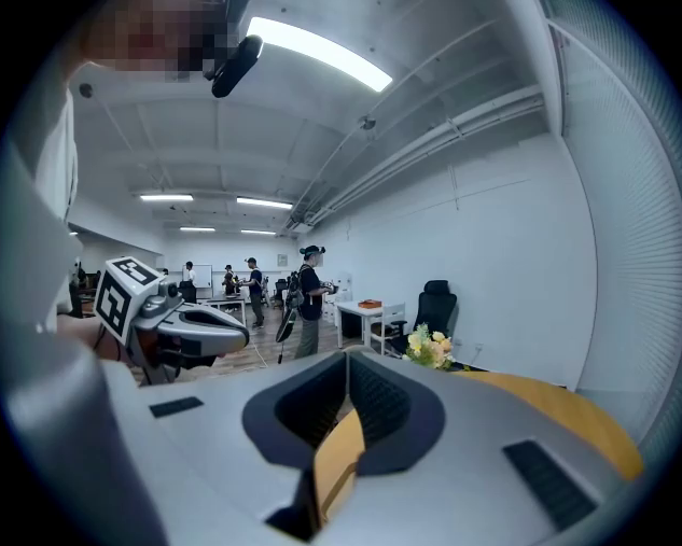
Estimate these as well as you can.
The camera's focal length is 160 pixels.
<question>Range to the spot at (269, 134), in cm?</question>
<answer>~229.6 centimetres</answer>
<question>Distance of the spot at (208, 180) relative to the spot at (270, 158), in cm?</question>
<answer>~189.3 centimetres</answer>
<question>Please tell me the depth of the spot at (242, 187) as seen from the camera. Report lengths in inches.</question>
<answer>~147.2 inches</answer>
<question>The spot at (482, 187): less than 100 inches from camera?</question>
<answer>yes</answer>
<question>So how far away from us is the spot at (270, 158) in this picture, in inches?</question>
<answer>~114.9 inches</answer>
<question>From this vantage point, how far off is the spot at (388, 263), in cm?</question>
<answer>~278.3 centimetres</answer>
